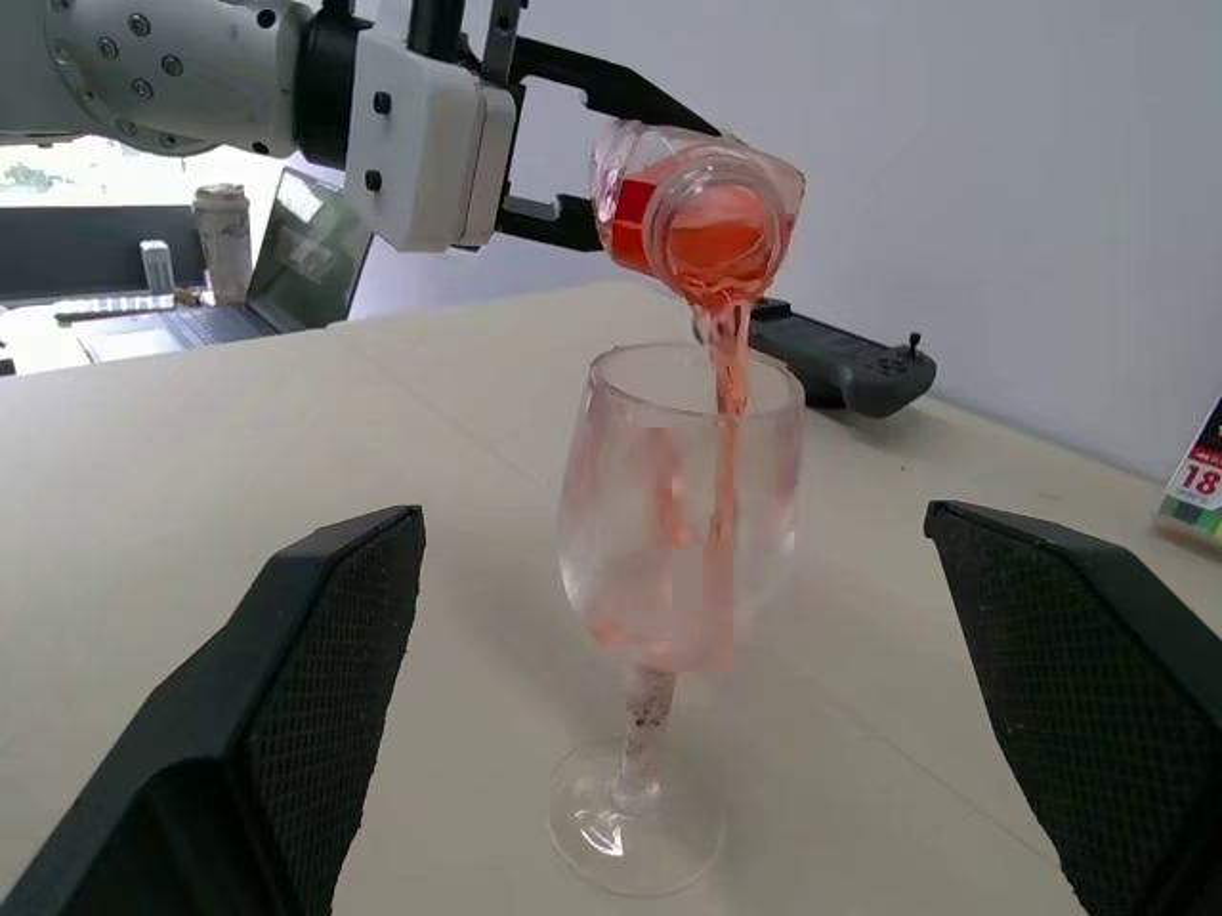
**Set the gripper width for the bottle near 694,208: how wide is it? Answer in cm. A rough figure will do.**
5 cm

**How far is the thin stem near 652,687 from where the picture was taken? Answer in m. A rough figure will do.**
0.25 m

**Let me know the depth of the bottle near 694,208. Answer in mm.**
220 mm

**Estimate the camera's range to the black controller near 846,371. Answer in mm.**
576 mm

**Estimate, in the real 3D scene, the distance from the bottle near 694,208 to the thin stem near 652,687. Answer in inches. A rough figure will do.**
6 in

